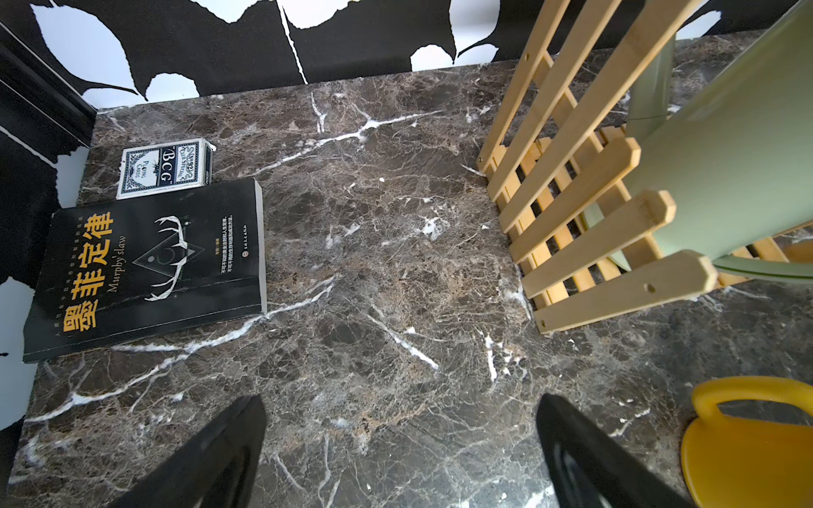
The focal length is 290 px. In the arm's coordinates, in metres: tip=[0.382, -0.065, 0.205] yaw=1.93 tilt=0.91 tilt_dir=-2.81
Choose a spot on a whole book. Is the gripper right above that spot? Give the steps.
Whole book: pixel (149, 268)
Going straight down, the gripper lands at: (392, 396)
Offset right in the image ≈ -0.246 m
Offset up in the image ≈ 0.110 m
Image right, in the arm's axes = (cos(yaw), sin(yaw)) = (cos(1.93), sin(1.93)) = (-0.352, 0.936)
Image up, in the arm's axes = (-sin(yaw), cos(yaw)) = (-0.936, -0.352)
Move = offset right × image right + offset up × image up = -0.246 × (-0.352, 0.936) + 0.110 × (-0.936, -0.352) = (-0.016, -0.269) m
Target = tip + move = (0.382, -0.065) + (-0.016, -0.269) = (0.366, -0.334) m
Length of the move = √((-0.016)² + (-0.269)²) = 0.269 m
Lined up (within 0.02 m)? 0.269 ≥ 0.02, so no
